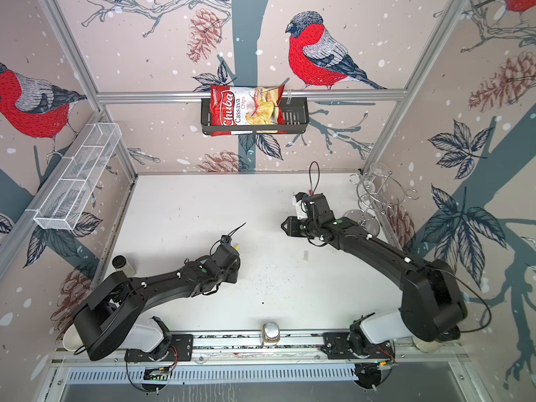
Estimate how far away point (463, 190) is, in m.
0.71
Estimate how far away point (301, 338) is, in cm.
77.2
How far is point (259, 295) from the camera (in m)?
0.85
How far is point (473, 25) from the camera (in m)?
0.68
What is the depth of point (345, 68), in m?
0.90
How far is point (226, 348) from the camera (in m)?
0.76
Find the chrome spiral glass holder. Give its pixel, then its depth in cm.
(378, 190), 116.2 cm
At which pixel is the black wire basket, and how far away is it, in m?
(297, 114), 0.963 m
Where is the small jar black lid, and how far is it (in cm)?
(119, 261), 84.4 cm
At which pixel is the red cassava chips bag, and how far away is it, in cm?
(234, 110), 89.8 cm
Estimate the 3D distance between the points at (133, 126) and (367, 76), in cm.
97.5
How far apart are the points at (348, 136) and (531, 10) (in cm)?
61.7
